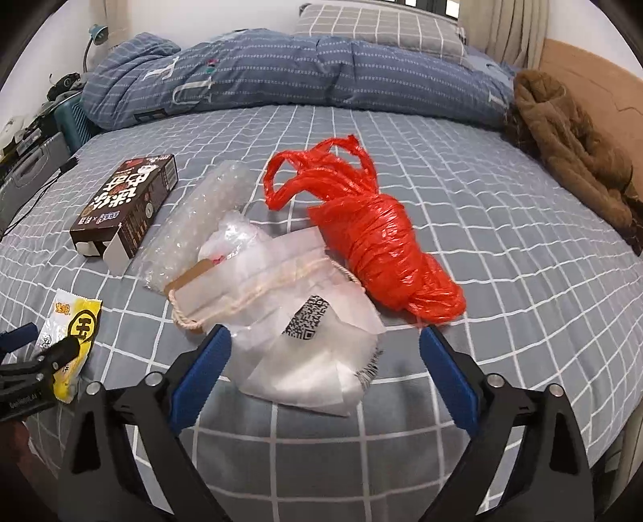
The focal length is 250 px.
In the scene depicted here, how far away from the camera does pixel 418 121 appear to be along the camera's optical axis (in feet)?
1.853

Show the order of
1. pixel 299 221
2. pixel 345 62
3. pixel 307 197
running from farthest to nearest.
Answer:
pixel 345 62, pixel 307 197, pixel 299 221

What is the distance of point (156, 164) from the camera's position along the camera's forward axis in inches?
9.54

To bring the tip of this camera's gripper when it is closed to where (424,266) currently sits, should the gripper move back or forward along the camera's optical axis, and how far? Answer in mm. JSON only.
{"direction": "forward", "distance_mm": 28}

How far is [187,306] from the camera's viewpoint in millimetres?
112

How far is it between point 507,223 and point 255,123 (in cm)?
53.4

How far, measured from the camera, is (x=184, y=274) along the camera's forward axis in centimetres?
11.7

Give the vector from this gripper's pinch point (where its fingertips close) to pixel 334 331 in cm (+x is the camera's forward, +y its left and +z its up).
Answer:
(-1.6, -0.3, 0.3)

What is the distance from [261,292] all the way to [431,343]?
3.43 inches

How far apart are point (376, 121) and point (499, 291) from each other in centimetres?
50.5

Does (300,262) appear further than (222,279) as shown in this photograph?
Yes

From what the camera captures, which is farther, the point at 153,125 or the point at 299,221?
the point at 153,125

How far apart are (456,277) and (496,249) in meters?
0.084

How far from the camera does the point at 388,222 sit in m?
0.160

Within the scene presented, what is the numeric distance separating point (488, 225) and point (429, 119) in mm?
508

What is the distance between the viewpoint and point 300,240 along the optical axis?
0.154 metres

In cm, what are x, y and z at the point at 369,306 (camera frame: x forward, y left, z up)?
(14.0, -2.5, -2.6)

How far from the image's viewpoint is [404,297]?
0.507 ft

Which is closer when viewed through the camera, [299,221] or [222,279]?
[222,279]

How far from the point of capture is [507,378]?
0.459ft

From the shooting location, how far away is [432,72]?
0.501m

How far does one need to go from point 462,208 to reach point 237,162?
0.271 m

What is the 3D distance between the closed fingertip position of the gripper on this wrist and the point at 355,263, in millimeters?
57

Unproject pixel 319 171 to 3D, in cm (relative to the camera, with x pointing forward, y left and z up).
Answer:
(17.9, 0.6, 6.8)

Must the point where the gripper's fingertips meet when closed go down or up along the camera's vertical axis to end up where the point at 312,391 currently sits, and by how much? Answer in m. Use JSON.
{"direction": "down", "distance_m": 0.029}

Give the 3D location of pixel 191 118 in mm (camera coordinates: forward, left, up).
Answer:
(559, 397, 421)

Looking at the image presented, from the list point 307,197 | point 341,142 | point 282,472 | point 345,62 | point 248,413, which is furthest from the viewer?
point 345,62
